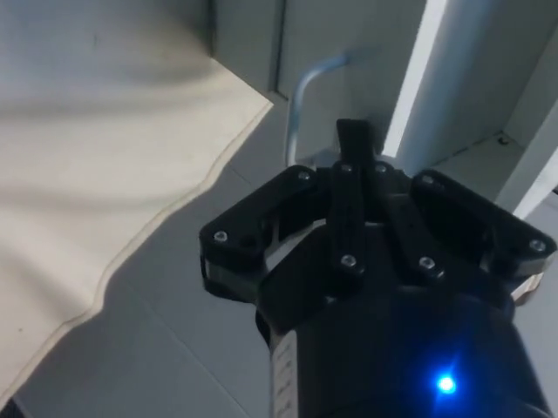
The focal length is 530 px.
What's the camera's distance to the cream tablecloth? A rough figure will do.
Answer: roughly 52 cm
